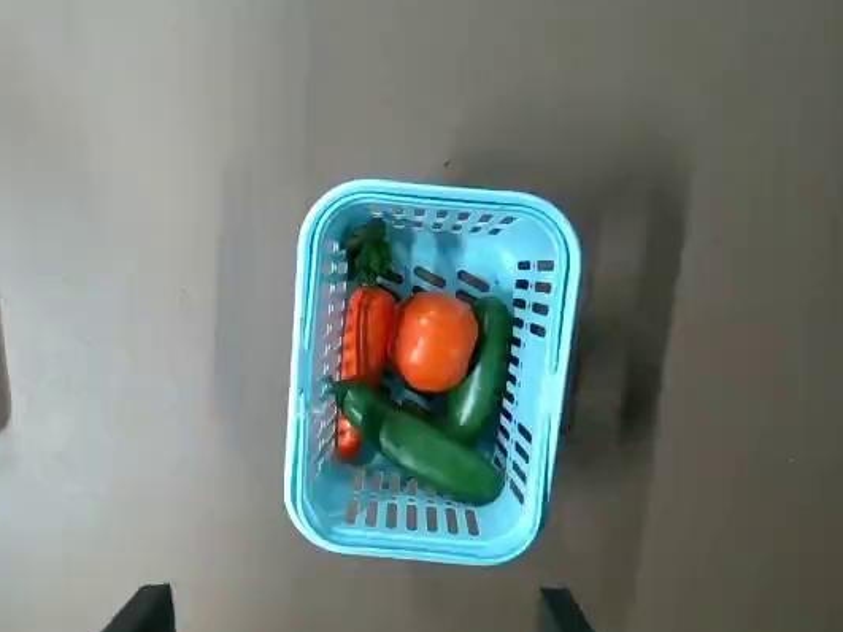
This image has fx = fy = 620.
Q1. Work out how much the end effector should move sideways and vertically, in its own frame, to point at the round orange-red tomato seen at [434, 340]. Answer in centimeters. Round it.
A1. 4 centimeters right / 4 centimeters up.

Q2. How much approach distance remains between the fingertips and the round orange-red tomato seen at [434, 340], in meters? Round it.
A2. 0.37 meters.

